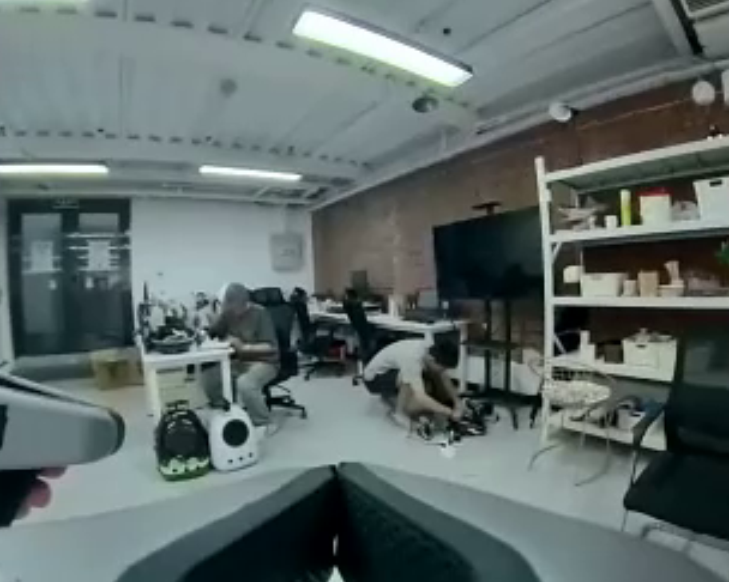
Question: From where the camera is, is pixel (617,444) the more distant one compared to pixel (298,120)? True or false?
Answer: False.

Question: Estimate how far pixel (276,417) lies from pixel (308,123) in the physical scene. I need it in meters.
Answer: 3.16

Question: Find the distance between pixel (360,156) and the camera. I need it in meters.
Answer: 4.97

Question: Give an estimate of the distance between pixel (360,156) and pixel (298,120). I need it in meters.
Answer: 1.39

Question: Need depth of pixel (308,123) from the camera. I need it in meters.
Answer: 3.84

